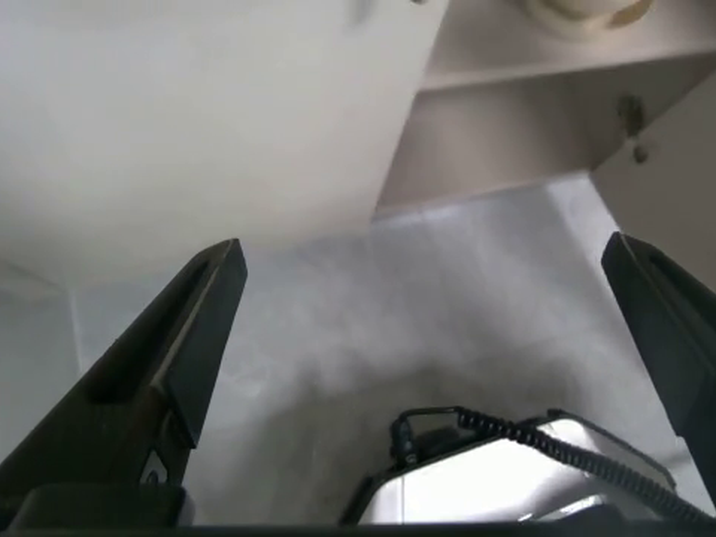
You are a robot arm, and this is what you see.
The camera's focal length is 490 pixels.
The photo places the spot at pixel [20, 220] at a depth of 42.6 centimetres.
Of the spot at pixel [108, 127] and the spot at pixel [691, 103], the camera is farther from the spot at pixel [691, 103].
Measured from the camera, the spot at pixel [431, 60] is 41.4 centimetres away.
